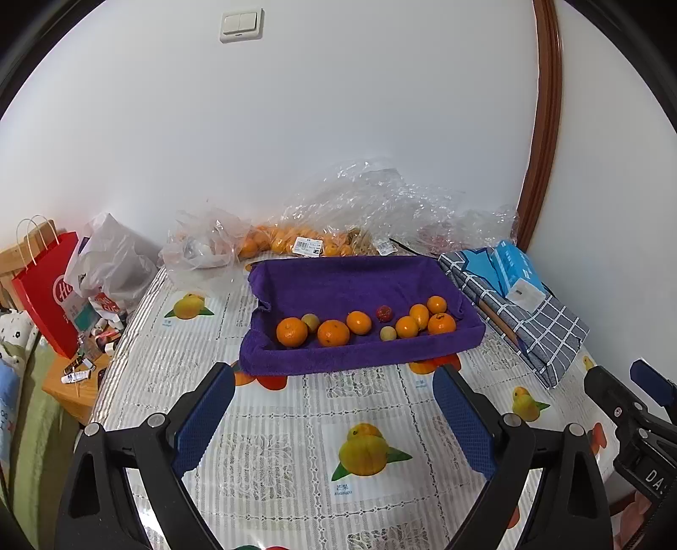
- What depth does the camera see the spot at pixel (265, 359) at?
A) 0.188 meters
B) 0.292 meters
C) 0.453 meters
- B) 0.292 meters
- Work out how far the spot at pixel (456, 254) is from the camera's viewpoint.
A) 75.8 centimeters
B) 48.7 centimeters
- B) 48.7 centimeters
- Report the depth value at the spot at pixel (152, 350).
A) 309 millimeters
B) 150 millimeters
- A) 309 millimeters
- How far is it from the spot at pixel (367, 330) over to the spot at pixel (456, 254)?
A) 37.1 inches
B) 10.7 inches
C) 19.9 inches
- B) 10.7 inches
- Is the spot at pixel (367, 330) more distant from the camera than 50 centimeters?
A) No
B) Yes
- A) No
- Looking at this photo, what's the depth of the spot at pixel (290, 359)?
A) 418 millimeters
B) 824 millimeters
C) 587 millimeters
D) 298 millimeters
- D) 298 millimeters
